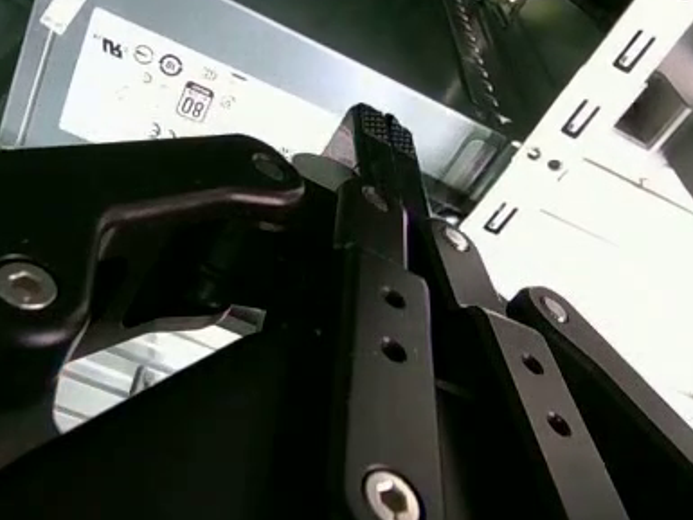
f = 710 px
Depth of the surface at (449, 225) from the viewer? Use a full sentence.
The range from the camera to the surface at (449, 225) is 13.3 centimetres.
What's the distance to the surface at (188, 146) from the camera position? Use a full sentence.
The surface at (188, 146) is at a depth of 10.7 centimetres.
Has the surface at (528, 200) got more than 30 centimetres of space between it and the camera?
No
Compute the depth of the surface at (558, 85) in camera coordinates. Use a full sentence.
The camera is separated from the surface at (558, 85) by 19.0 centimetres.
